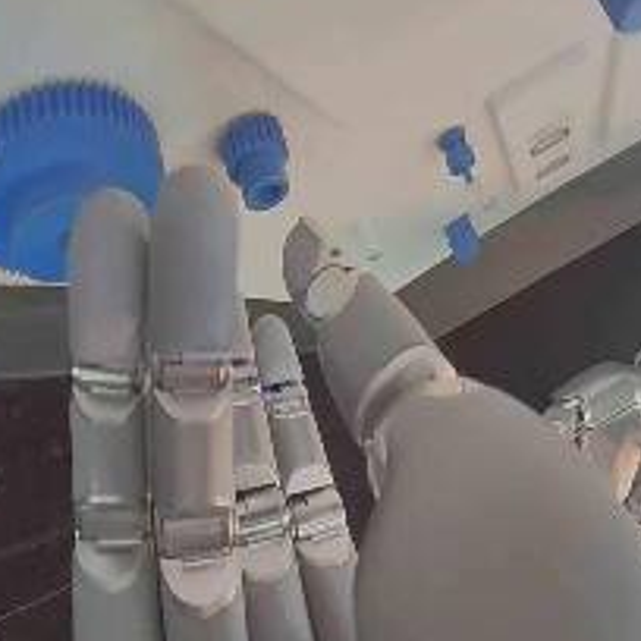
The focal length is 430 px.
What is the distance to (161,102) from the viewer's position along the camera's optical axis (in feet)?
0.387

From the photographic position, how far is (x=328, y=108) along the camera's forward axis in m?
0.149

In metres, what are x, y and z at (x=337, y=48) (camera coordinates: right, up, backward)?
(0.003, 0.063, -0.116)

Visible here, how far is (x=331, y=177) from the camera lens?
0.626ft

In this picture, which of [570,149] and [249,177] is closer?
[249,177]

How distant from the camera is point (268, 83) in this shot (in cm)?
13.0

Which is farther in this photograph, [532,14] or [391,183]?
[391,183]

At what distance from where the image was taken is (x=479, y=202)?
28.2 centimetres

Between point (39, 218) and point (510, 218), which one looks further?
point (510, 218)

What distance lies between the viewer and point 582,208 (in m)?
0.385

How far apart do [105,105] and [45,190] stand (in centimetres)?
2.3

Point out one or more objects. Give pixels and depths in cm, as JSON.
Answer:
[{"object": "blue gear", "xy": [58, 177], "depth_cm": 10.5}, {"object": "small knurled blue knob", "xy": [256, 149], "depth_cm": 14.1}]

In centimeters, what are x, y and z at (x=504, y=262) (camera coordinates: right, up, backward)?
(20.9, 5.9, -46.0)

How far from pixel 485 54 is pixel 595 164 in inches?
8.06

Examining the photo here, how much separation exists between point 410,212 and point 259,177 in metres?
0.138

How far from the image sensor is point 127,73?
0.104 m

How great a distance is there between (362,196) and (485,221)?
14.8 centimetres

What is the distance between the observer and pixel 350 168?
189 millimetres
